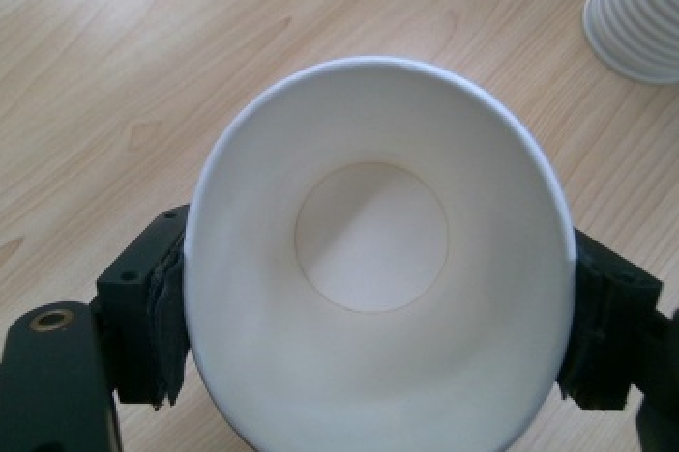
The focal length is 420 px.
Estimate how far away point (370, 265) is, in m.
0.13
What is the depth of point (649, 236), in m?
0.21
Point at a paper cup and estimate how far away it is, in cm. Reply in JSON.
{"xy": [380, 244], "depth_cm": 12.9}
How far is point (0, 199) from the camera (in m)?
0.20
